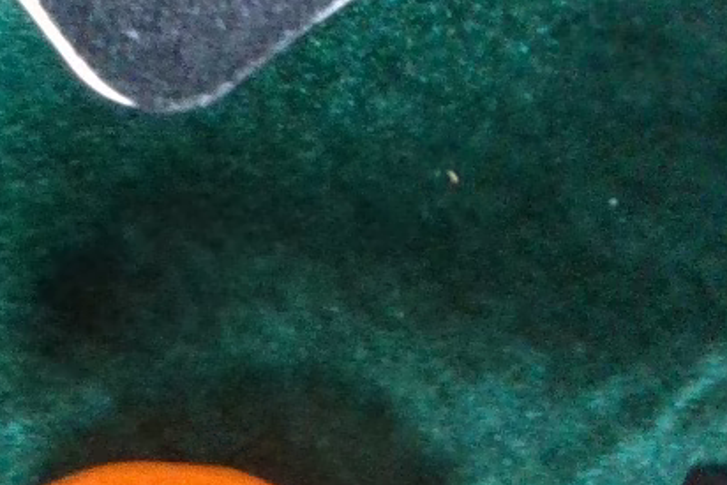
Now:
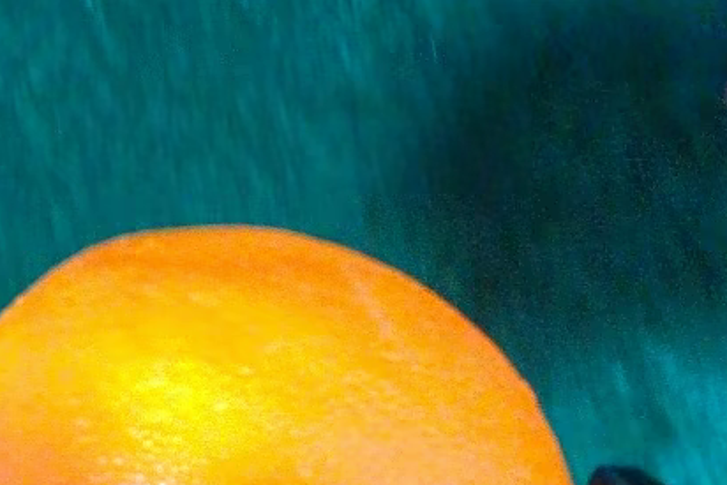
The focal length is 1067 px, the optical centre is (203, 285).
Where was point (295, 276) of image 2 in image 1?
moved
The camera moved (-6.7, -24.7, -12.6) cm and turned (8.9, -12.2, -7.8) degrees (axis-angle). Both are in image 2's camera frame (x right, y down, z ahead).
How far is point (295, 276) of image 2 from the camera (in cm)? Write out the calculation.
Same point in image 1: it moved, so can't triangulate
Estimated depth ≈ 10.6 cm
